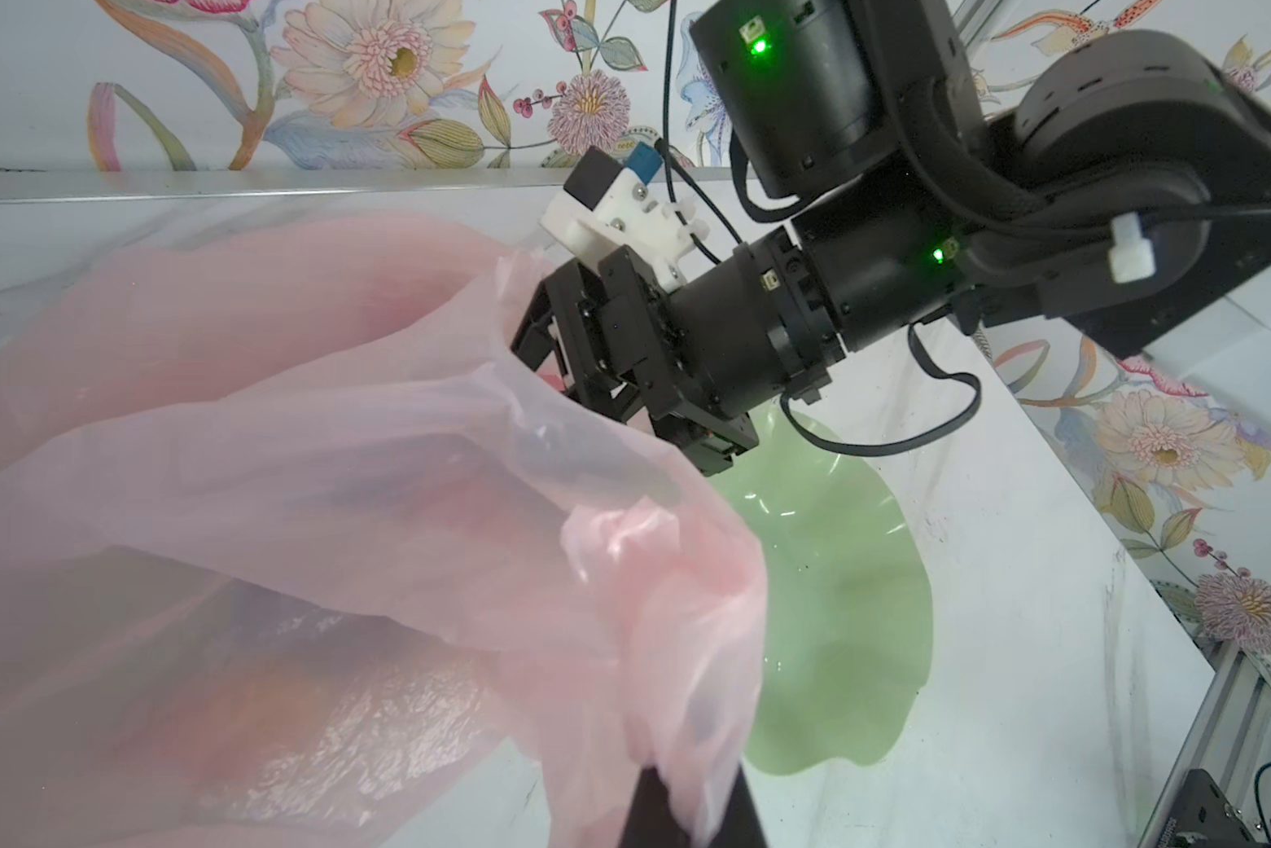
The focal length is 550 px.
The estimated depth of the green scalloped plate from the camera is forty-one centimetres.
